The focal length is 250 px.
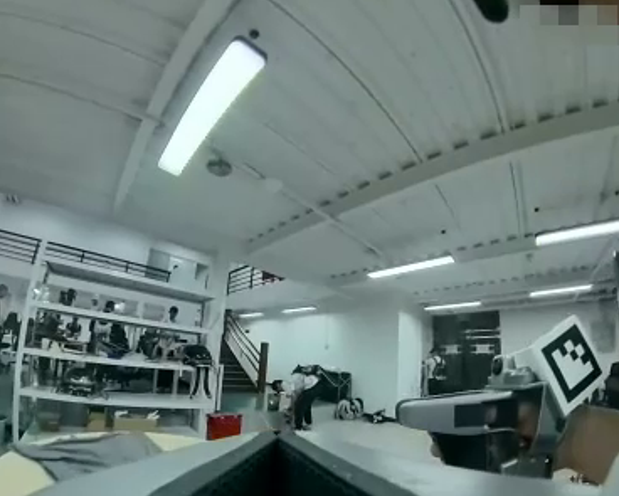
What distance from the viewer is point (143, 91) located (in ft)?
4.993

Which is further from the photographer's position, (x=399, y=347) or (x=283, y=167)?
(x=399, y=347)

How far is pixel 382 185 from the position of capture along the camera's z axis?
2451mm

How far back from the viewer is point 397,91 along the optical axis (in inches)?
64.88

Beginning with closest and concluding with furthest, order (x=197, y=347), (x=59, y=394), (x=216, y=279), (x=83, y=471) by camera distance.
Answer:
(x=83, y=471), (x=59, y=394), (x=197, y=347), (x=216, y=279)

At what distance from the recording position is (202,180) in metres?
2.526

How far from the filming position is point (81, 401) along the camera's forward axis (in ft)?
4.562

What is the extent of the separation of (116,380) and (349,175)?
4.131 meters

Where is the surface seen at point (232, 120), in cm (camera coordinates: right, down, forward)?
(-55.5, -100.9, 189.4)

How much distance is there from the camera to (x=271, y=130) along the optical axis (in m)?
1.992

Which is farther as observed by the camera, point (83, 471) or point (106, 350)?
point (106, 350)

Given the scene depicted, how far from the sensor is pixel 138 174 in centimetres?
232.5

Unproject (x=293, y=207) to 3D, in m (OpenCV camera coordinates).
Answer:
(-0.180, -0.471, 3.006)

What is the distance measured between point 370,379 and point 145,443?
16.821 feet

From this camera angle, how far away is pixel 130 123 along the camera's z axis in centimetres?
174.8

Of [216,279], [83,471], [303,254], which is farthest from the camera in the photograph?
[303,254]

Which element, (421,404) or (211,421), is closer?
(421,404)

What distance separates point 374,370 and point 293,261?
117.51 inches

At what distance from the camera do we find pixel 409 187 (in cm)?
226.9

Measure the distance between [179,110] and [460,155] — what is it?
215.6 centimetres

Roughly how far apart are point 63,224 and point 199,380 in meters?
7.423

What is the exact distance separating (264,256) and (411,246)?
224.2 cm

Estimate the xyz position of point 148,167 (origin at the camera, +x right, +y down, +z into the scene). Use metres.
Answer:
(-1.547, -0.879, 2.267)
